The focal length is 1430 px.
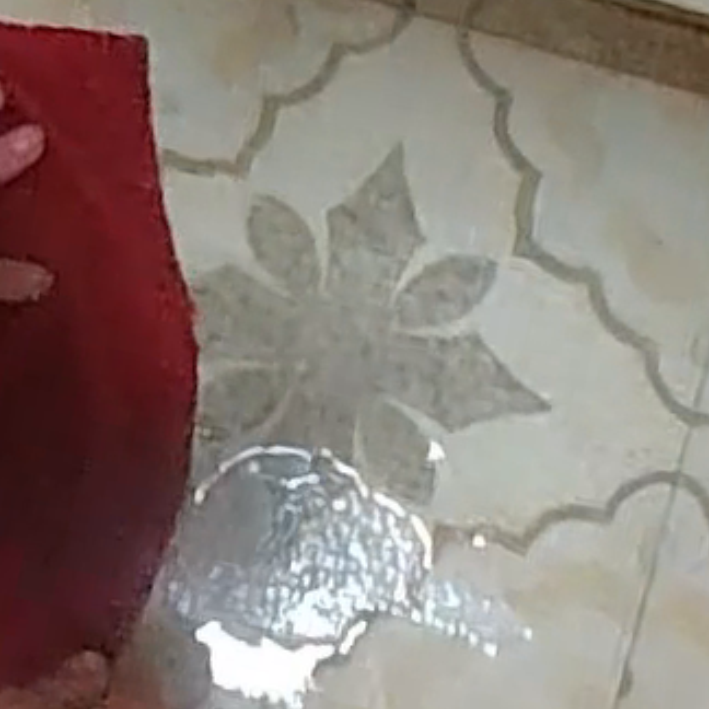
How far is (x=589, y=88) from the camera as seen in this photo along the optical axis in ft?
2.05

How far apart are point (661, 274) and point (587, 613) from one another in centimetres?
14.5

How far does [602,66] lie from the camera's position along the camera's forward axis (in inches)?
24.60

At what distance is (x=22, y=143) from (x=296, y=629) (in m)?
0.23

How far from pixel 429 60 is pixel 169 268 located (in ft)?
0.47

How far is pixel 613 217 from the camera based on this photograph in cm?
61.6

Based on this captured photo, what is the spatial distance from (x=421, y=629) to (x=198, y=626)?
0.301 feet

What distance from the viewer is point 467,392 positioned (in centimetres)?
60.5

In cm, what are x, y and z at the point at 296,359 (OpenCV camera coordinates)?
(-2.5, 0.2, 60.3)

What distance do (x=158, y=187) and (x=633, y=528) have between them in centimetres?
24.4

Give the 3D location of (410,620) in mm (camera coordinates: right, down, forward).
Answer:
(23, 109, 589)

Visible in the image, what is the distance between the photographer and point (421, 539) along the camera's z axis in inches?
23.39

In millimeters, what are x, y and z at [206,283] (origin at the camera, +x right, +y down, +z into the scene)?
(-63, -30, 603)

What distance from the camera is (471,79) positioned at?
2.044 feet

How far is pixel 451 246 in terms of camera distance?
24.12 inches

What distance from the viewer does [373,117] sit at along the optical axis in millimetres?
619

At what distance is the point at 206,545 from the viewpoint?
591 millimetres

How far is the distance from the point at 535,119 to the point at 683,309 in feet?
0.34
